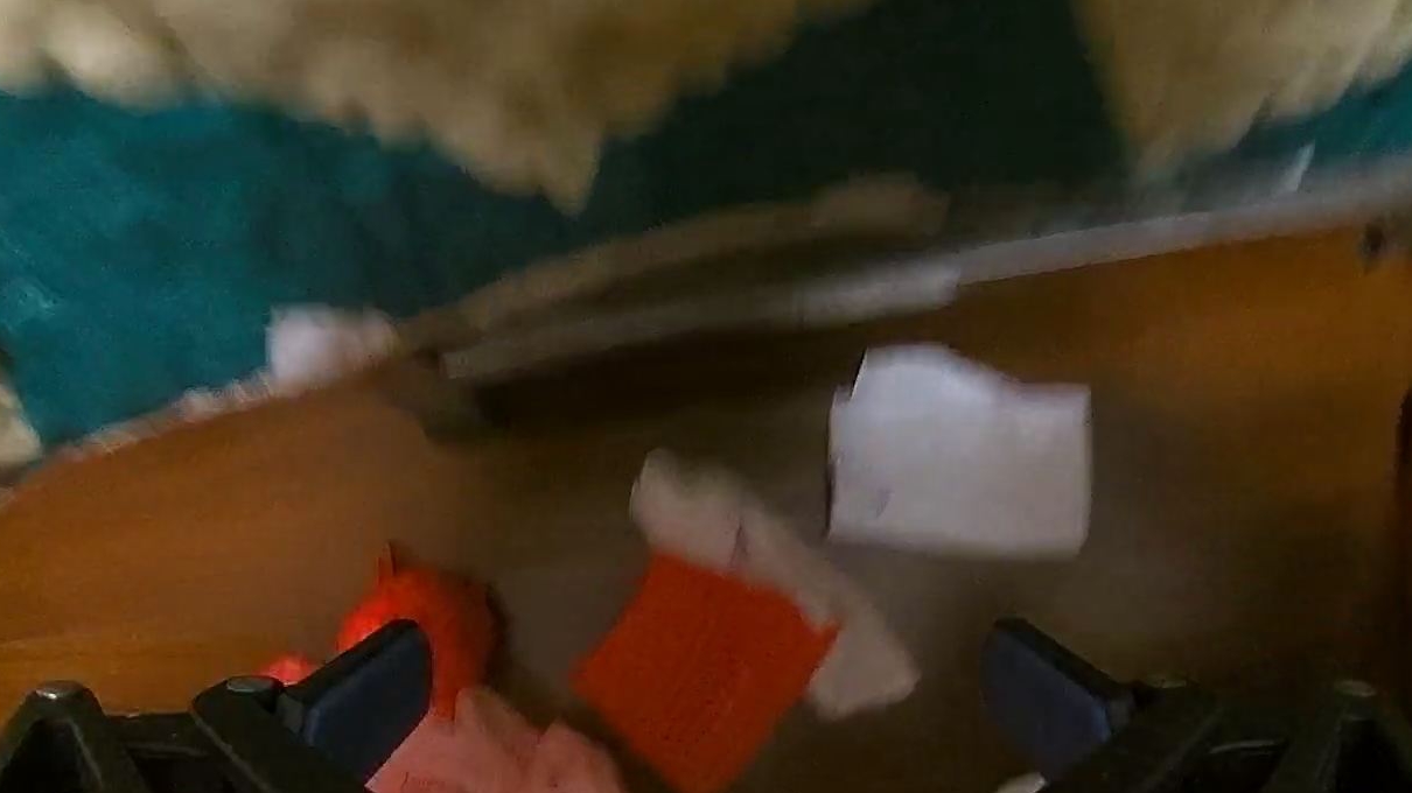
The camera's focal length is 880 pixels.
To grasp the white paper sheet @ [958, 467], the gripper must open about 96 millimetres.
Measured from the camera, the white paper sheet @ [958, 467] is 408 millimetres away.
